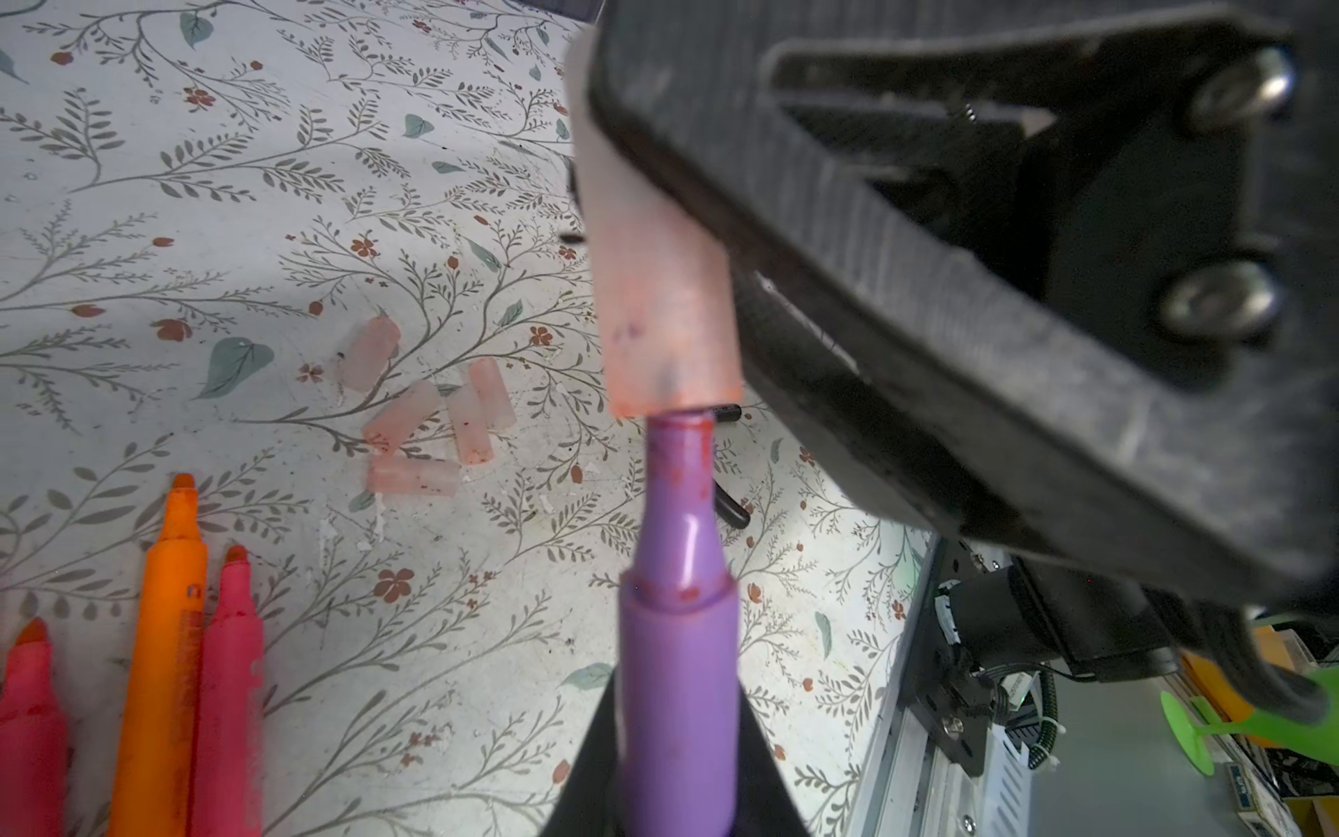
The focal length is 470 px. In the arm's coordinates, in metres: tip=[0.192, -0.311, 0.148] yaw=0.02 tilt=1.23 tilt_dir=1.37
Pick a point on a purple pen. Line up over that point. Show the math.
Purple pen: pixel (694, 713)
Spot straight below the gripper: (492, 757)
Error right in the picture ~ -0.024 m (measured in the arm's xy plane; from this camera angle, the point appears right of the landing spot)
Error up in the picture ~ -0.014 m (measured in the arm's xy plane; from this camera angle, the point appears above the landing spot)
Picture right, in the arm's axes = (cos(yaw), sin(yaw)) = (cos(0.02), sin(0.02)) = (1.000, 0.020)
Picture up, in the arm's axes = (-sin(yaw), cos(yaw)) = (-0.020, 1.000)
Move = error right * picture right + error up * picture up = -0.024 * (1.000, 0.020) + (-0.014) * (-0.020, 1.000) = (-0.024, -0.014) m
New position = tip + move = (0.192, -0.311) + (-0.024, -0.014) = (0.168, -0.325) m
Distance to move = sqrt((-0.024)**2 + (-0.014)**2) = 0.028 m
Already lined up (within 0.02 m)? 0.028 >= 0.02, so no
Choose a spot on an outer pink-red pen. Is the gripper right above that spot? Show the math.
Outer pink-red pen: pixel (230, 762)
Spot straight below the gripper: (492, 757)
Error right in the picture ~ -0.078 m
Error up in the picture ~ -0.005 m
Picture right, in the arm's axes = (cos(yaw), sin(yaw)) = (cos(0.02), sin(0.02)) = (1.000, 0.020)
Picture up, in the arm's axes = (-sin(yaw), cos(yaw)) = (-0.020, 1.000)
Move = error right * picture right + error up * picture up = -0.078 * (1.000, 0.020) + (-0.005) * (-0.020, 1.000) = (-0.078, -0.007) m
New position = tip + move = (0.192, -0.311) + (-0.078, -0.007) = (0.114, -0.318) m
Distance to move = sqrt((-0.078)**2 + (-0.007)**2) = 0.078 m
Lined up (within 0.02 m)? 0.078 >= 0.02, so no
